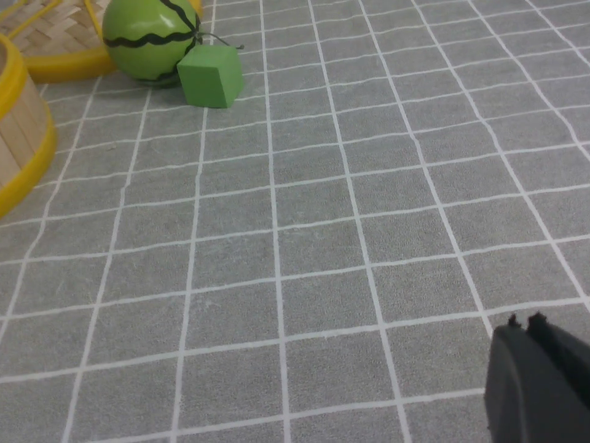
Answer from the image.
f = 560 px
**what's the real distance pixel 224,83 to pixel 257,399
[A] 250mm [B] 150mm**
A

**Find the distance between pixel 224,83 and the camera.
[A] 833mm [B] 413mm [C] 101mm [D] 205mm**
B

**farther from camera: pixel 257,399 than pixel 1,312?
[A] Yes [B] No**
B

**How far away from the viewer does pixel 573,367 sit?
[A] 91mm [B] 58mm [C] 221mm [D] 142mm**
A

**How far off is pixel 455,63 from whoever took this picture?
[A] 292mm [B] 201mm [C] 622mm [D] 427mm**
D

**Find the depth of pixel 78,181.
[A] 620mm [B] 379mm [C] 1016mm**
B

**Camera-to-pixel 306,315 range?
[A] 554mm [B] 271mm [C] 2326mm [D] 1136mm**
B

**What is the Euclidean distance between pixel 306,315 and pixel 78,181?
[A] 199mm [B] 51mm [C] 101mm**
A

